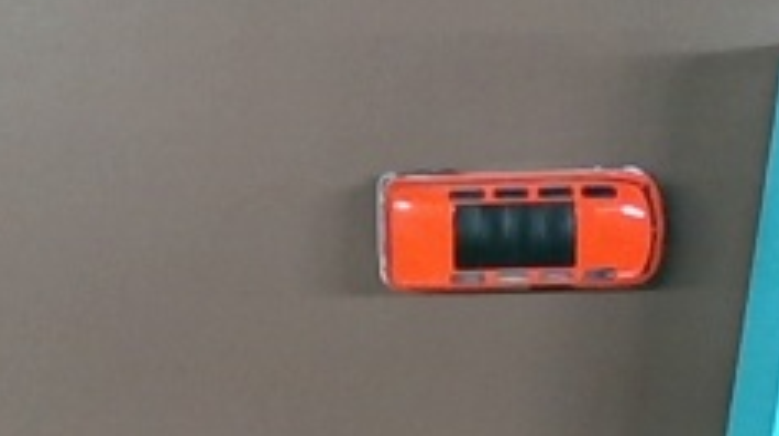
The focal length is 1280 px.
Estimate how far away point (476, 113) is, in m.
0.57
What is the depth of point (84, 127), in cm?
58.2
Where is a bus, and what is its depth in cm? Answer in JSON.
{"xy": [519, 229], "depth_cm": 52.7}
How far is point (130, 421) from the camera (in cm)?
60.0
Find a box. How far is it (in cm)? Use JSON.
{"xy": [767, 391], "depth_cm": 51.2}
